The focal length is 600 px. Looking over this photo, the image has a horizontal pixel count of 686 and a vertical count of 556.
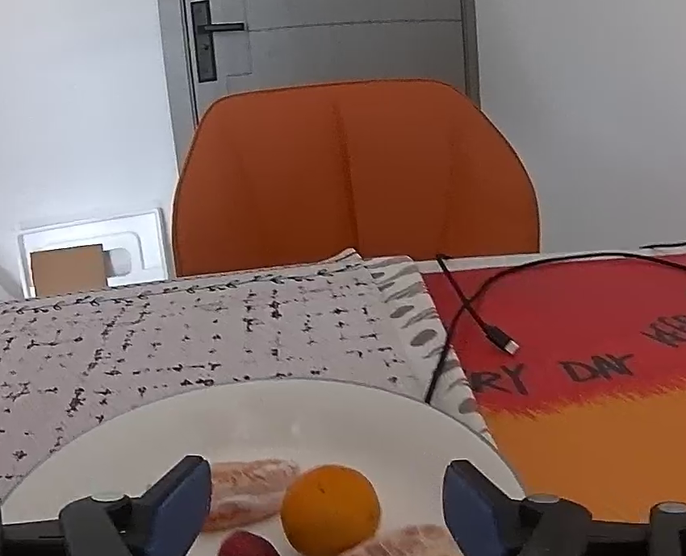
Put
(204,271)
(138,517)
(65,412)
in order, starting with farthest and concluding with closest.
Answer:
(204,271) → (65,412) → (138,517)

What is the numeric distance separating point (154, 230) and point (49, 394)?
4.624 feet

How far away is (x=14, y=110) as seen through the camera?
5.102 feet

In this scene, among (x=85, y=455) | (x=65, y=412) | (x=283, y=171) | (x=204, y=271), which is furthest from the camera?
(x=283, y=171)

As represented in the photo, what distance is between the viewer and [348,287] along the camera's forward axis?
47.7 centimetres

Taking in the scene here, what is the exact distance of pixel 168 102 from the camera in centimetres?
161.5

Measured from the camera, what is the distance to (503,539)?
0.286 feet

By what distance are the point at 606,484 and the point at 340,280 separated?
0.935ft

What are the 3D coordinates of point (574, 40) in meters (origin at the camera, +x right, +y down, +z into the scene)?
(0.467, -0.487, 1.094)

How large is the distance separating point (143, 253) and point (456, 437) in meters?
1.61

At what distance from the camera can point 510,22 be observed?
1.39 m

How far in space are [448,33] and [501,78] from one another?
9.41 inches

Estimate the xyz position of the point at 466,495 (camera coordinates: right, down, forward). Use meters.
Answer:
(0.024, 0.041, 0.107)

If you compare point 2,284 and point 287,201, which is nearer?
point 287,201

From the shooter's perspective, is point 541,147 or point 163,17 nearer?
point 541,147

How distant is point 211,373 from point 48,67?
154.8 cm

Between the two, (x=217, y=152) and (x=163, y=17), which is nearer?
(x=217, y=152)

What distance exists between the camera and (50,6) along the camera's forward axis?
146.8 centimetres

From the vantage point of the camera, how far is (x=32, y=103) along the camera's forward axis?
1.56 m

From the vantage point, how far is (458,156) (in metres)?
0.80

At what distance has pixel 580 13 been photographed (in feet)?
3.42

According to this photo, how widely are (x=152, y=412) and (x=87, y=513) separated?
0.20 meters

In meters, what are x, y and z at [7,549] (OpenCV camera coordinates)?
(-0.051, 0.040, 0.074)
